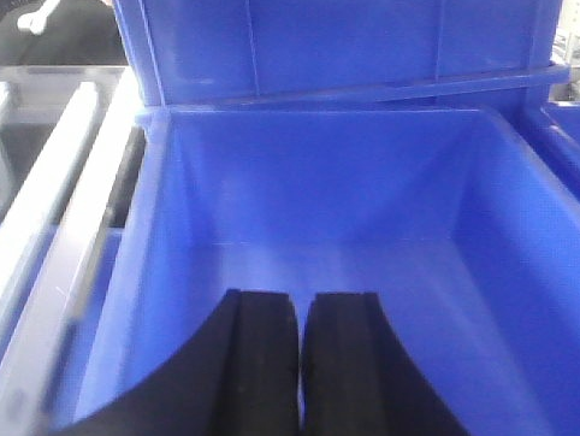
**So how far away from us is the point at (419, 420) in this picture?
1. 42 millimeters
2. 165 millimeters
3. 329 millimeters
4. 83 millimeters**
4. 83 millimeters

**At what distance from the camera does the point at (51, 282) appear?
1. 584 millimeters
2. 174 millimeters
3. 319 millimeters**
1. 584 millimeters

**The point at (276, 264): how much farther than the point at (84, 435)?
1. 578 millimeters
2. 1162 millimeters**
1. 578 millimeters

**does the point at (368, 139) sit further than 800 millimeters away from the lens
1. No
2. Yes**
1. No

